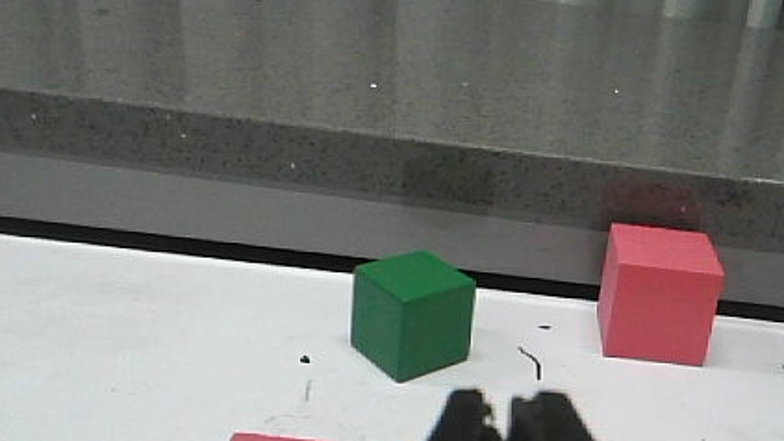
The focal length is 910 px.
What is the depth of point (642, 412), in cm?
47.8
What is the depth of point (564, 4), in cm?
112.9
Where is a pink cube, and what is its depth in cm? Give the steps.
Position in the image: (662, 273)
Edges: (653, 360), (668, 230)
Size in the image = √((668 - 653)² + (360 - 230)²) = 131 px
Physical size ≈ 7.9 cm
Depth = focal length × physical size / size in the image = 910 × 7.9 / 131 = 54.9 cm
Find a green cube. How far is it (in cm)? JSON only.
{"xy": [412, 301], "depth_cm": 46.0}
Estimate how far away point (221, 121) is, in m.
0.552
